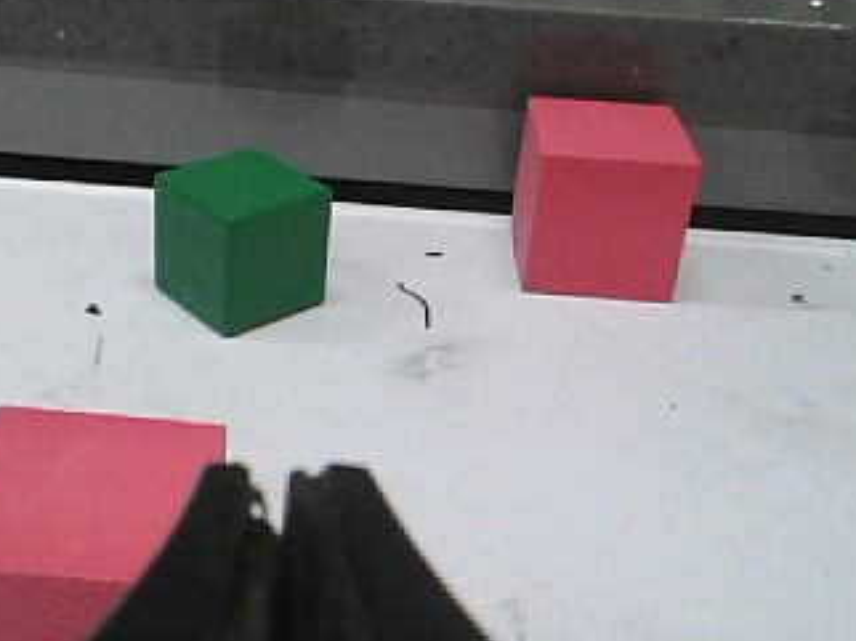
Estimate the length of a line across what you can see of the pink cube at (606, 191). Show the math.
Actual span ≈ 7.9 cm
Opposite edges: (598, 294), (613, 103)
Span in pixels = √((613 - 598)² + (294 - 103)²) = 192 px
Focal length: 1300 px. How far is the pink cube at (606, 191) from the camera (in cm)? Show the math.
Depth = focal length · actual span / span in pixels = 1300 · 7.9 / 192 = 53.5 cm
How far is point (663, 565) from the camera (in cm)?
38.0
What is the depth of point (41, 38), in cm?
55.9
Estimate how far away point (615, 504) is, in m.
0.40
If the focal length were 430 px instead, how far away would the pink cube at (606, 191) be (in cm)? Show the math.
Depth = focal length · actual span / span in pixels = 430 · 7.9 / 192 = 17.7 cm
